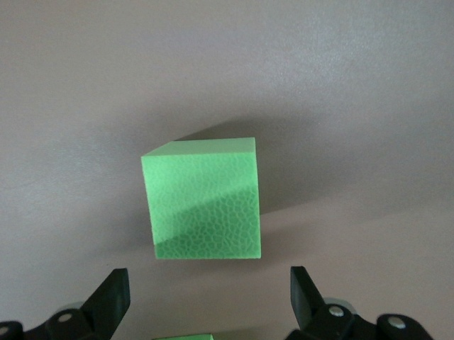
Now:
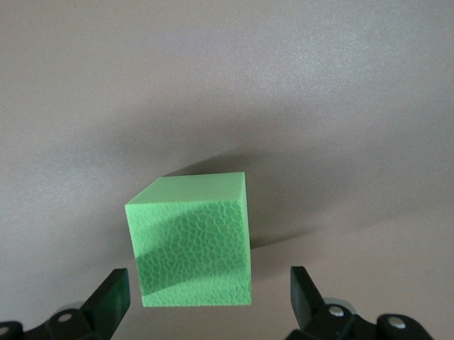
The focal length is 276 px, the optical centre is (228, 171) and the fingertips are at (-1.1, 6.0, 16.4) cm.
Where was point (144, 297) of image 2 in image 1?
[156, 250]
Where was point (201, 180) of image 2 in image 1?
[212, 142]
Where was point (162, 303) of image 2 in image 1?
[174, 255]
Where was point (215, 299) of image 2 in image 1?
[226, 252]
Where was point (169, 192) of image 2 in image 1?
[183, 149]
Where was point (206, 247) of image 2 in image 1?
[218, 200]
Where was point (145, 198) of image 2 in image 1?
[161, 152]
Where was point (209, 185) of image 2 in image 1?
[221, 144]
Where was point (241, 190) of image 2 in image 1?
[253, 148]
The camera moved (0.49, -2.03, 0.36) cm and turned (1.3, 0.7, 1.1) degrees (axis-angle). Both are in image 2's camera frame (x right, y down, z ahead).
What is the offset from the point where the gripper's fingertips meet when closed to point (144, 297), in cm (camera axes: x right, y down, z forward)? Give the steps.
Match in image 1: (156, 250)
Lens distortion: small
Corrected for the turn = (156, 250) rotated by (-1.3, -0.7, -1.1) degrees = (153, 259)
Parallax in y = 259 − 297 = -38 px
Pixels from centre = 259 − 171 = 88 px
Depth = (focal length × move down − pixels from centre × move ahead) ÷ parallax = (276 × (-2.03) − 88 × 0.36) ÷ (-38) = (-560.28 − 31.68) ÷ (-38) = -591.96 ÷ (-38) = 15.6 cm
Right of the camera ≈ -4.8 cm
Down from the camera ≈ 7.3 cm
From the fingertips = (right, down, depth) − fingertips = (-4.8, 7.3, 15.6) − (-1.1, 6.0, 16.4) = (-3.7, 1.3, -0.8) cm
Between the fingers? maybe
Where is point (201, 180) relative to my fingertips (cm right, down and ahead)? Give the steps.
Match in image 1: (212, 142)
Lens distortion: small
Corrected for the turn = (212, 142) rotated by (-1.3, -0.7, -1.1) degrees = (208, 149)
Parallax in y = 149 − 180 = -31 px
Pixels from centre = 149 − 171 = -22 px
Depth = (focal length × move down − pixels from centre × move ahead) ÷ parallax = (276 × (-2.03) − (-22) × 0.36) ÷ (-31) = (-560.28 − (-7.92)) ÷ (-31) = -552.36 ÷ (-31) = 17.8 cm
Right of the camera = (x − centre x) × depth ÷ focal length = (201 − 228) × 17.8 ÷ 276 = -1.7 cm
Down from the camera = (y − centre y) × depth ÷ focal length = (180 − 171) × 17.8 ÷ 276 = 0.6 cm
From the fingertips = (right, down, depth) − fingertips = (-1.7, 0.6, 17.8) − (-1.1, 6.0, 16.4) = (-0.6, -5.4, 1.4) cm
Between the fingers? no
